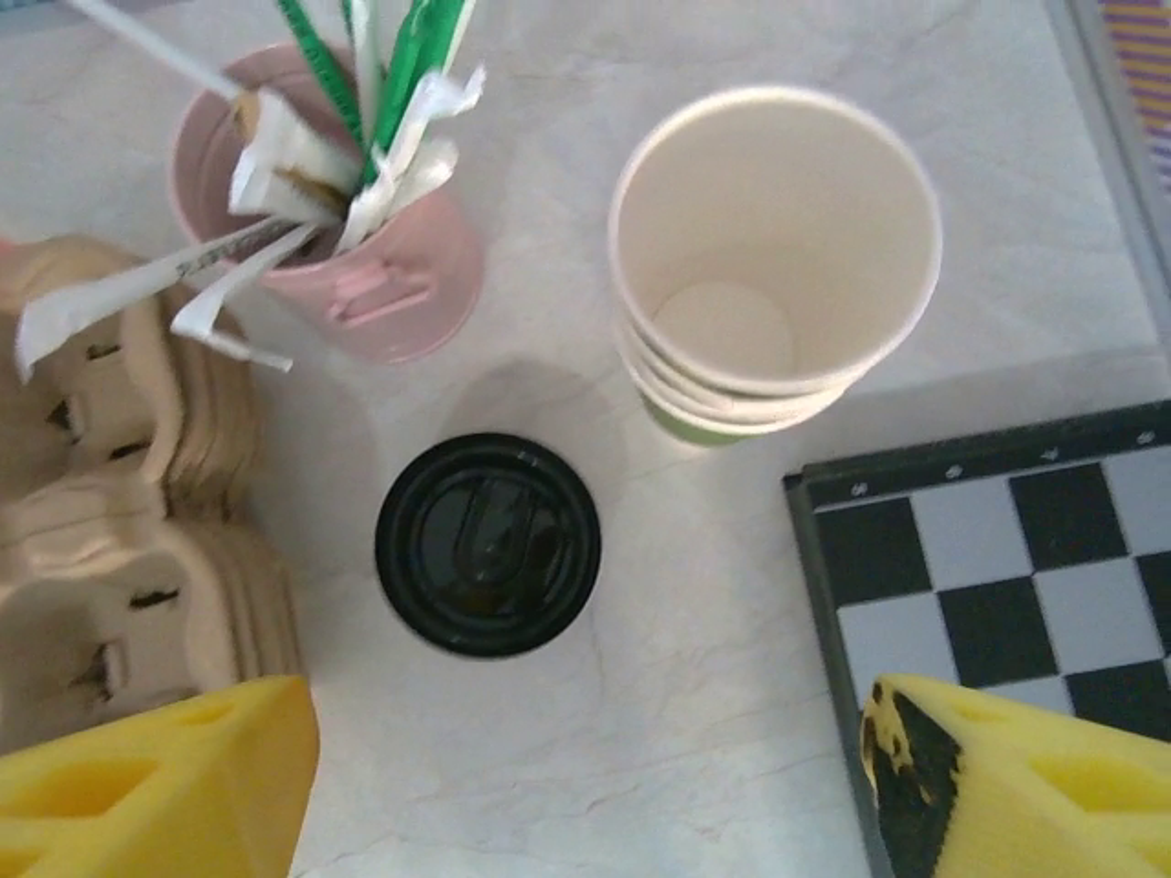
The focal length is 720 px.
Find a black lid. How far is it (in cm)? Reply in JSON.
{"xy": [489, 531], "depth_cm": 30.5}
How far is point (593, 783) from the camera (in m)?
0.322
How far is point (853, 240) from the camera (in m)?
0.219
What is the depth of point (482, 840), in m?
0.320
